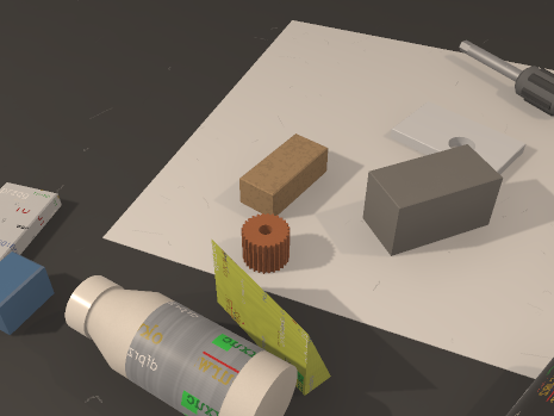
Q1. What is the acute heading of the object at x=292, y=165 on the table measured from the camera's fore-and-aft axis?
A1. About 37 degrees.

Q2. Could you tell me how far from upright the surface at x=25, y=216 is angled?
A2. About 90 degrees.

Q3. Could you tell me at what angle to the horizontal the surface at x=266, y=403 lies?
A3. About 89 degrees.

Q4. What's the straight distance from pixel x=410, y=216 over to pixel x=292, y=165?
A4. About 8.8 cm.

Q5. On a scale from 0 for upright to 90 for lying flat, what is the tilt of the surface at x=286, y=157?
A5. About 90 degrees.

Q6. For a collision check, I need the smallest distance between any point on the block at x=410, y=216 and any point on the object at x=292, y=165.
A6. About 4.4 cm.

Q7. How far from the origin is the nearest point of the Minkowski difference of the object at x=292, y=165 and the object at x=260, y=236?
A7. About 1.7 cm.

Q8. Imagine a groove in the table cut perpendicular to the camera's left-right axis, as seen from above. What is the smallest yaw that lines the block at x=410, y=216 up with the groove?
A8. About 67 degrees.

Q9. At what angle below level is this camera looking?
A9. About 43 degrees.

